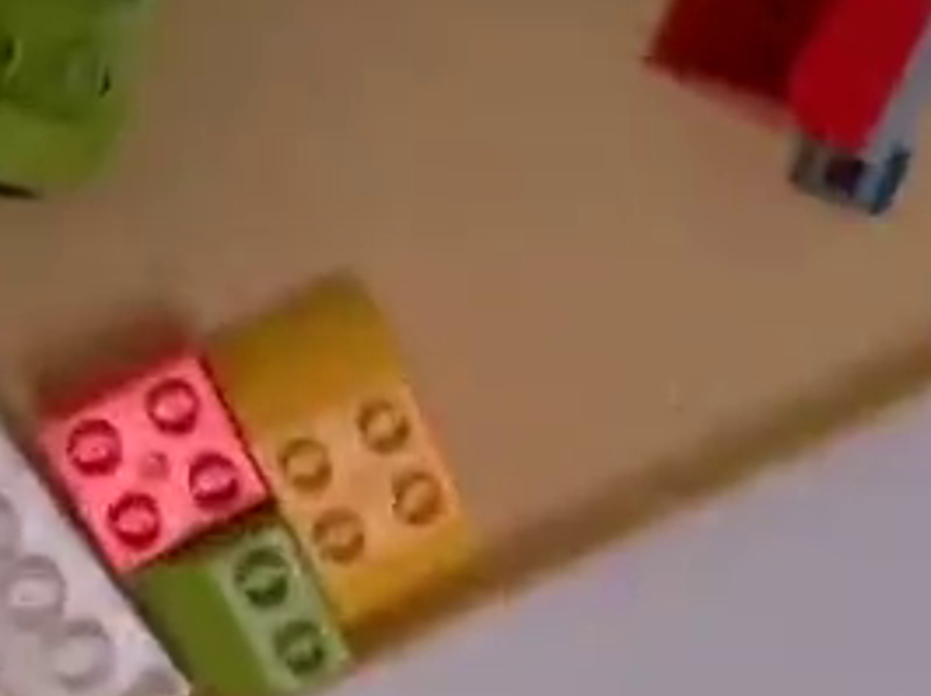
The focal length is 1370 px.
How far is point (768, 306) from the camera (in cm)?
28.8
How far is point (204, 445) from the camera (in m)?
0.252
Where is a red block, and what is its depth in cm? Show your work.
Position in the image: (152, 459)
Edges: (74, 504), (232, 422)
Span in the image = √((232 - 74)² + (504 - 422)²) = 178 px
Actual span ≈ 3.3 cm
Depth = focal length · actual span / span in the image = 1370 · 3.3 / 178 = 25.4 cm
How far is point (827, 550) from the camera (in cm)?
31.0
